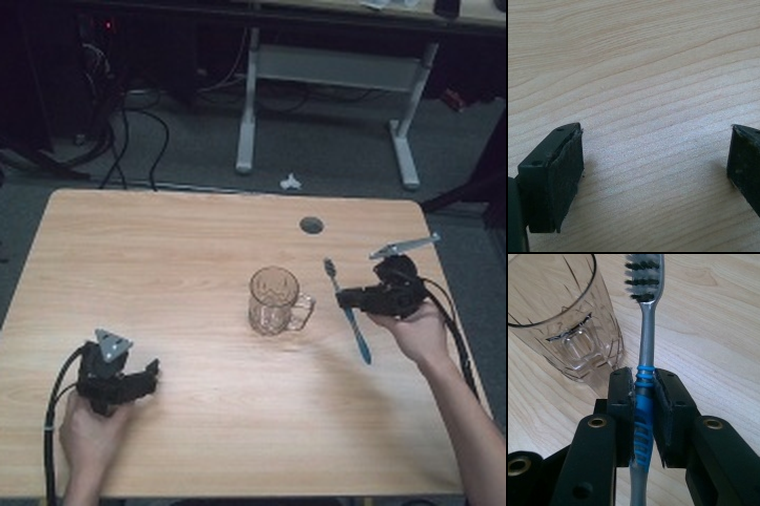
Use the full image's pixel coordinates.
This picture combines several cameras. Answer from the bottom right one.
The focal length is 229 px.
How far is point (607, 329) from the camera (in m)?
0.173
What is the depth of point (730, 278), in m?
0.240
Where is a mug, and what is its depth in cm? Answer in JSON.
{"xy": [558, 317], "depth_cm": 13.1}
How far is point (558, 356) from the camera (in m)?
0.165
